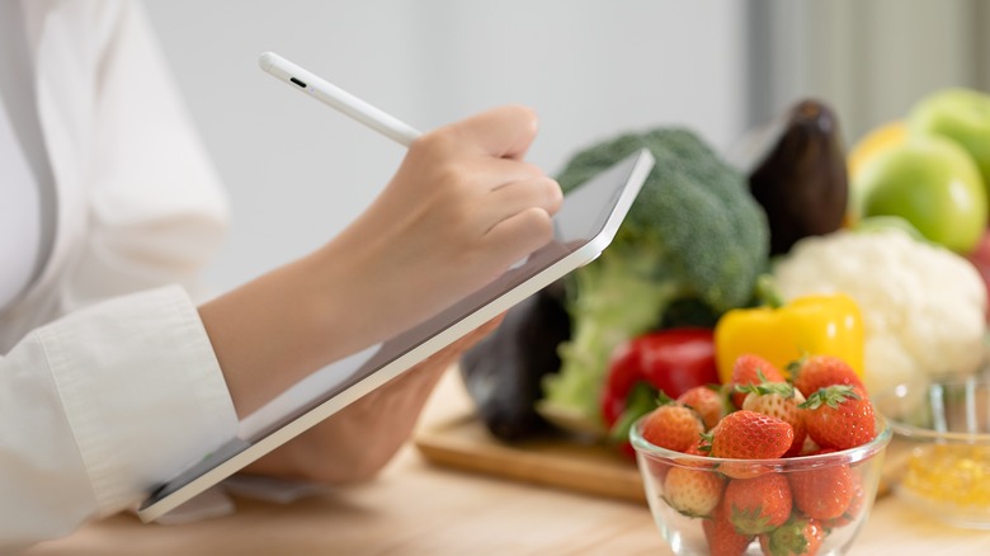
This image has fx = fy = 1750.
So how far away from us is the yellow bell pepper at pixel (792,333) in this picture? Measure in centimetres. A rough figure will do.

90

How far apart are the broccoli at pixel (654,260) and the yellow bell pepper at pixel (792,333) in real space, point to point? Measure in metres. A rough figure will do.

0.11

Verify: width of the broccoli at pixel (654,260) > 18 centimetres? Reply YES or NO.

NO

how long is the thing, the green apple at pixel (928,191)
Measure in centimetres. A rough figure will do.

8

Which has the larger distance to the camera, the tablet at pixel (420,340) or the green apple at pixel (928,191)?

green apple

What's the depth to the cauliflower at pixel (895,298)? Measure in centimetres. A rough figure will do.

97

